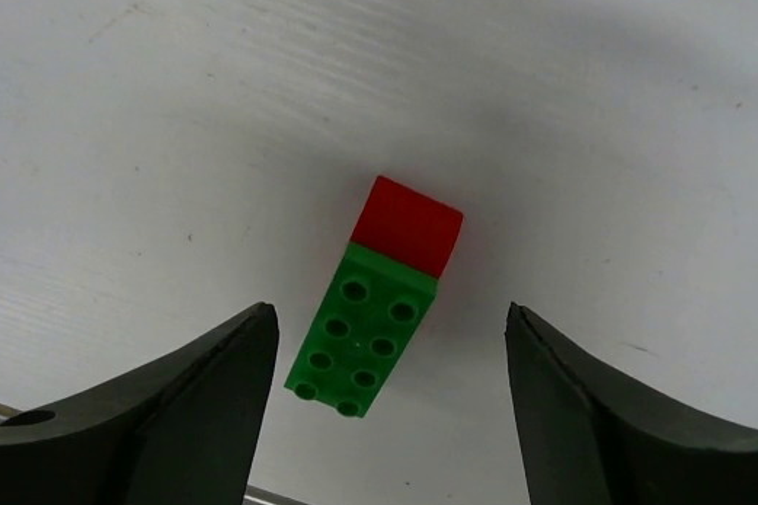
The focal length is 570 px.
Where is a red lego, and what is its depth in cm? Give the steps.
Location: (406, 226)
Endpoints: (363, 207), (453, 246)
Size in the image = sqrt((453 - 363)^2 + (246 - 207)^2) = 98 px
Real size: about 3.1 cm
Distance = focal length * real size / size in the image = 570 * 3.1 / 98 = 18.0 cm
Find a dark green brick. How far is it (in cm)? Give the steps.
Location: (377, 301)
Endpoints: (318, 314), (401, 353)
Size in the image = sqrt((401 - 318)^2 + (353 - 314)^2) = 92 px
Real size: about 3.0 cm
Distance = focal length * real size / size in the image = 570 * 3.0 / 92 = 18.6 cm
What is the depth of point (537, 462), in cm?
11.7
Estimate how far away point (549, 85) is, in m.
0.17
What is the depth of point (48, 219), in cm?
21.2
